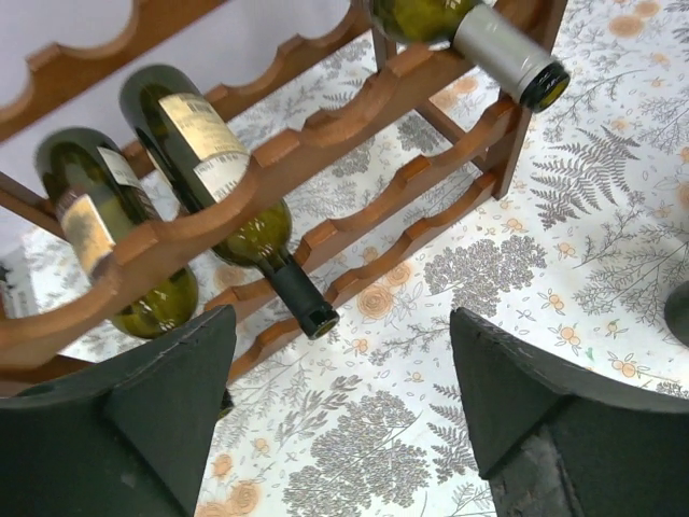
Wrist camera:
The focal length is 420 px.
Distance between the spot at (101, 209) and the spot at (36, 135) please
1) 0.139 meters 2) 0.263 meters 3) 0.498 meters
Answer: 2) 0.263 meters
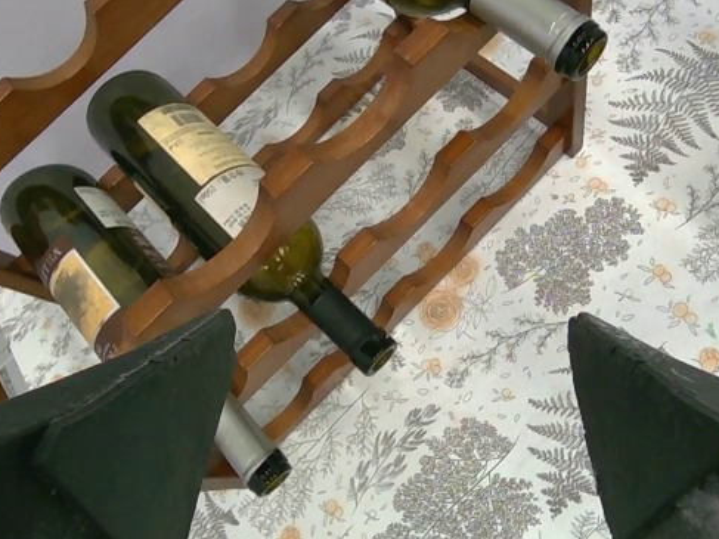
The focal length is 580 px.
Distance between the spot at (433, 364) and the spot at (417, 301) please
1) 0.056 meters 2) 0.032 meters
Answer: 1) 0.056 meters
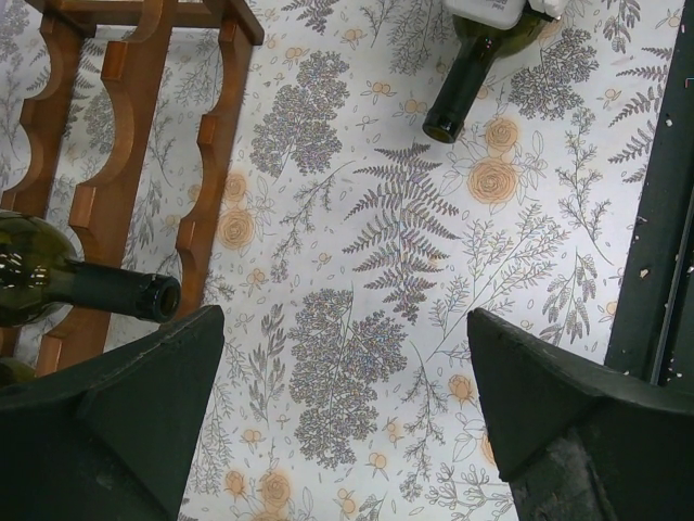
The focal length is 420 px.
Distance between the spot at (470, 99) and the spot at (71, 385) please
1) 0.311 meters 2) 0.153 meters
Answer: 1) 0.311 meters
